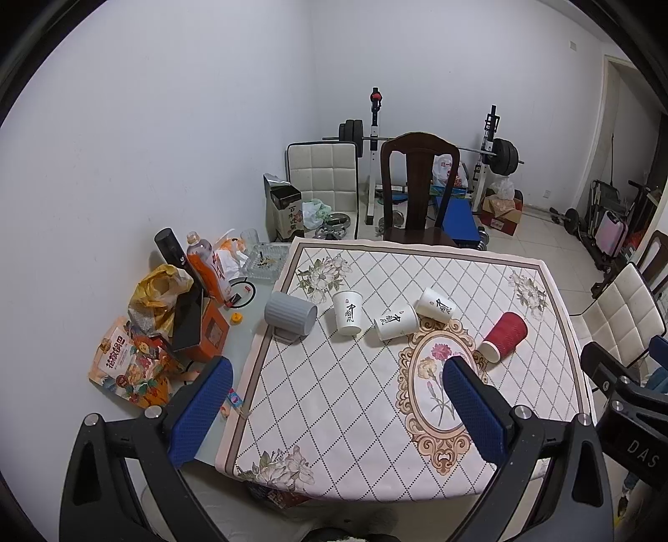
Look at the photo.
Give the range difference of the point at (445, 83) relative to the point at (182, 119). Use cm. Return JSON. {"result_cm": 101.0}
